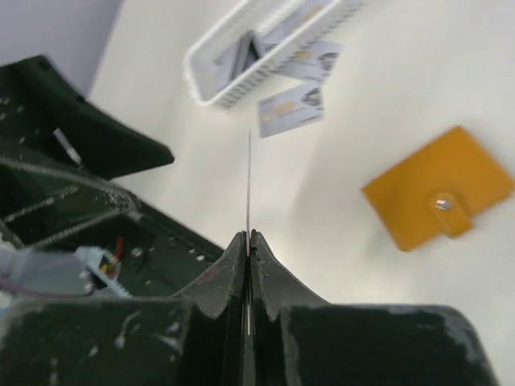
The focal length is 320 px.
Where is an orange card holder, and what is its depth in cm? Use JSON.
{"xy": [430, 196], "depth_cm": 28.1}
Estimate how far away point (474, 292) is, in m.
0.267
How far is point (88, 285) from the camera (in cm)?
53.9
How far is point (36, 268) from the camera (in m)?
0.645
